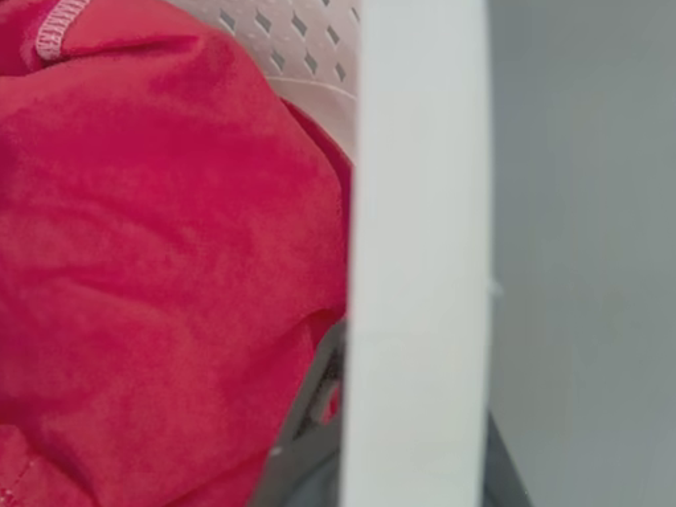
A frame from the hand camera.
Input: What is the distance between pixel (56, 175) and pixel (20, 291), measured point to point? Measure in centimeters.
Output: roughly 2.9 centimeters
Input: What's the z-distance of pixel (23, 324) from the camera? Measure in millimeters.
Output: roughly 161 millimeters
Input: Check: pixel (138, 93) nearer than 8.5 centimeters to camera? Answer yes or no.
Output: no
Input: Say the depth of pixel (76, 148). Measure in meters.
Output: roughly 0.163 meters
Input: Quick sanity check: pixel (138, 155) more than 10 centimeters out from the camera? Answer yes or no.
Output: yes
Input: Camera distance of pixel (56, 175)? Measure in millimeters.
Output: roughly 163 millimeters
